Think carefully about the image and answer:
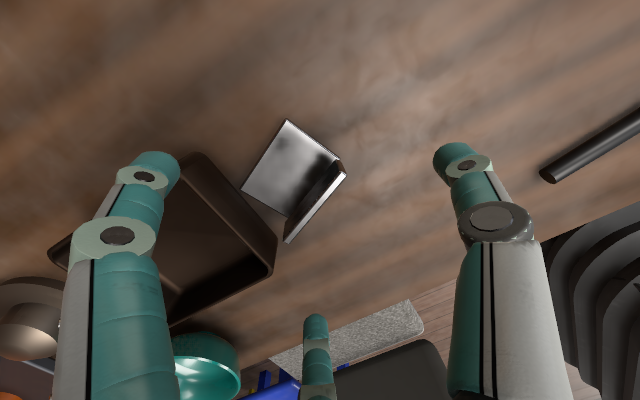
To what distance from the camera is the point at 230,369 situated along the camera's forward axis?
24.5 centimetres

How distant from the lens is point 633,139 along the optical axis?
0.198m

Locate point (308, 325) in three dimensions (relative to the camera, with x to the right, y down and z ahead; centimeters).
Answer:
(-0.8, 8.8, 16.2)

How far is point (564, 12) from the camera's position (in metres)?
0.153

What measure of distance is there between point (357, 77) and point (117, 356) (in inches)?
7.09

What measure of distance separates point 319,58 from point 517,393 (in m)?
0.179

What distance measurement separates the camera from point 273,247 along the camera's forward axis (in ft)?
0.658

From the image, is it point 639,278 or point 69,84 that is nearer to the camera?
point 69,84

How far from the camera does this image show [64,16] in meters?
0.139

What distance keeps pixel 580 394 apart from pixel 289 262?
11.837 feet

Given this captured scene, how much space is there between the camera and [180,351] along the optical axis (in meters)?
0.234

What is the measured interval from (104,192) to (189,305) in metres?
0.122

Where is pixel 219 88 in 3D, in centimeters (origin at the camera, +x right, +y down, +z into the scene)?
(-7.1, -7.9, 16.2)

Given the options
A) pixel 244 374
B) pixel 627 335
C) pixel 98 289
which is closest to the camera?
pixel 98 289

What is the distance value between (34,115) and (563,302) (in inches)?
26.71

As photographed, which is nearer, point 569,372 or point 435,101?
point 435,101

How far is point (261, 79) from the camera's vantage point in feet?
0.528

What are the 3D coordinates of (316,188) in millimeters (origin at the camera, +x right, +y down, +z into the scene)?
(-3, -9, 174)

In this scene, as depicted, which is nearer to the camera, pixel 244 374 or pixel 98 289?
pixel 98 289

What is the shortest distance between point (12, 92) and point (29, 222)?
113 mm

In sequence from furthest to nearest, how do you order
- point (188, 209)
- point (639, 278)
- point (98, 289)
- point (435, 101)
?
point (639, 278)
point (188, 209)
point (435, 101)
point (98, 289)

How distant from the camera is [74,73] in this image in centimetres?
15.3

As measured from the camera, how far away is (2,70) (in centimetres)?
15.0
